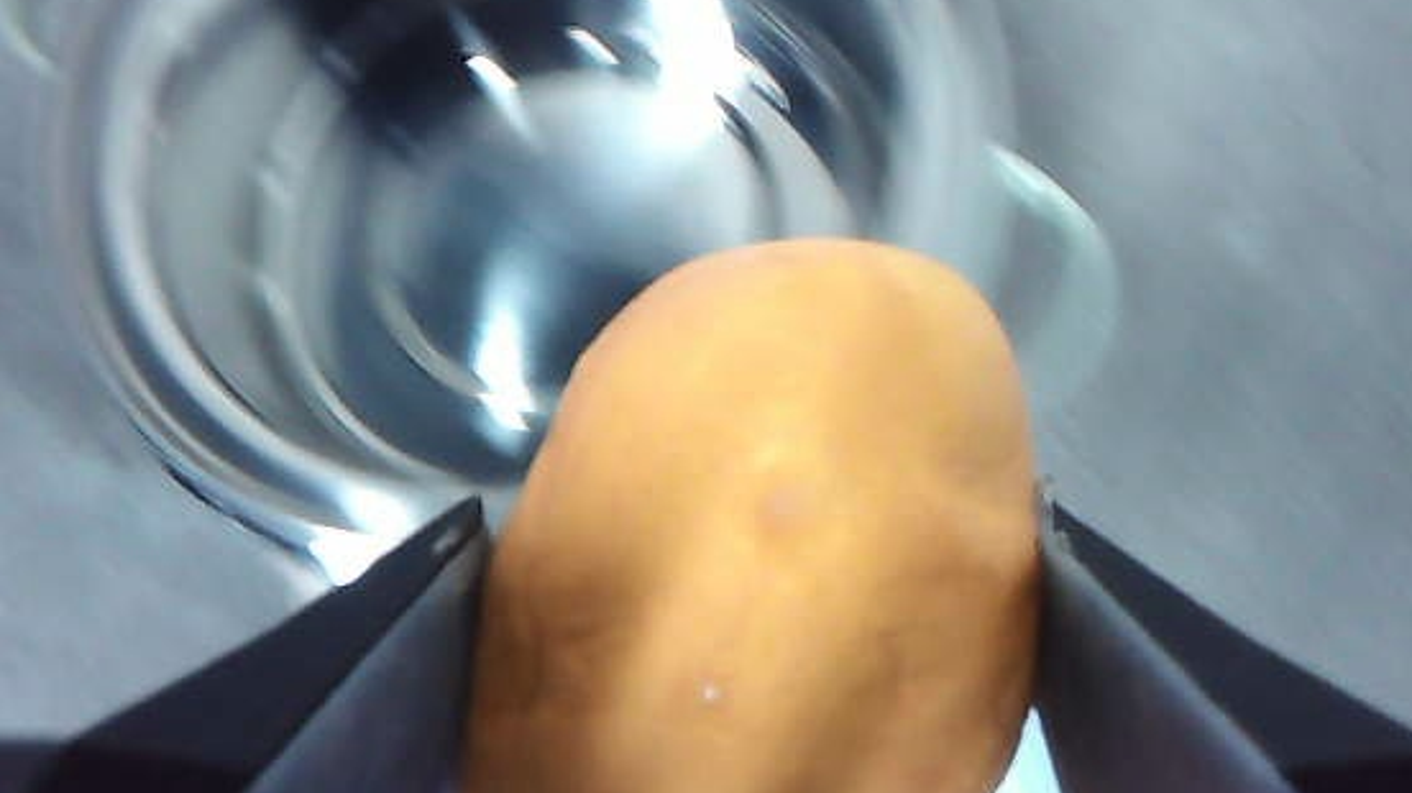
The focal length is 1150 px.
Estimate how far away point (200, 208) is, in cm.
31.6
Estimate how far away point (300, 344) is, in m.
0.33
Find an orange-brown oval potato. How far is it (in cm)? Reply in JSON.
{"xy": [760, 597], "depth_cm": 9.5}
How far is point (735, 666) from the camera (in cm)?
9.3
